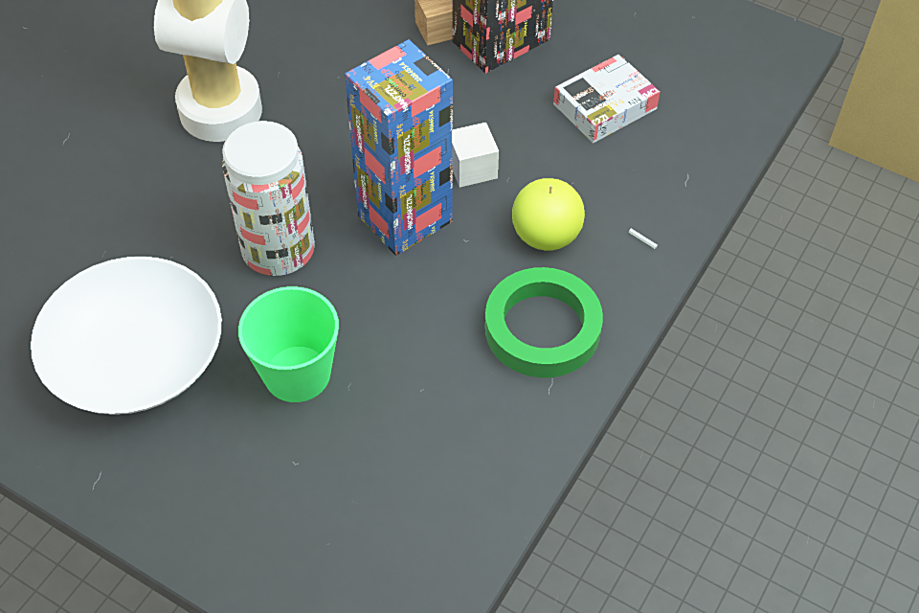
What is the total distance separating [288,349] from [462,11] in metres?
0.437

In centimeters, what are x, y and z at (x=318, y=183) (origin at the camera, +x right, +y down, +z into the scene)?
(-14.6, -12.7, 130.3)

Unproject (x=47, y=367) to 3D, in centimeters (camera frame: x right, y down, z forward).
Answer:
(-37.3, 5.5, 113.7)

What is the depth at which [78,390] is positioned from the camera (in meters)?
1.141

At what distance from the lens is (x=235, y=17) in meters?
1.238

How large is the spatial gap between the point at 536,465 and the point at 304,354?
0.241m

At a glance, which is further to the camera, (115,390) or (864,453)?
(864,453)

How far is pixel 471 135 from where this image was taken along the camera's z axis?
1.286 metres

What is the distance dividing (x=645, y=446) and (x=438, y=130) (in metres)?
1.056

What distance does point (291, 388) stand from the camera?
1.121 m

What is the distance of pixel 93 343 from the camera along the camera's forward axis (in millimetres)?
1182

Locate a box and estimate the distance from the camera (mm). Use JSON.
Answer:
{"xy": [401, 145], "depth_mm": 1127}

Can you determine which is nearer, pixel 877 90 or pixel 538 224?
pixel 538 224

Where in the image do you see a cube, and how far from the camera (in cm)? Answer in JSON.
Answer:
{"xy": [435, 20], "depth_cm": 139.4}

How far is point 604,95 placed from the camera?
1339 mm

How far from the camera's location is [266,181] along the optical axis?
1118 millimetres

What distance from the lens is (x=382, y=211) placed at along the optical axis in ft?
3.982

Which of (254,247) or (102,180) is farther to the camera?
(102,180)

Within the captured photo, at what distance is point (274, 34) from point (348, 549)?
0.639 metres
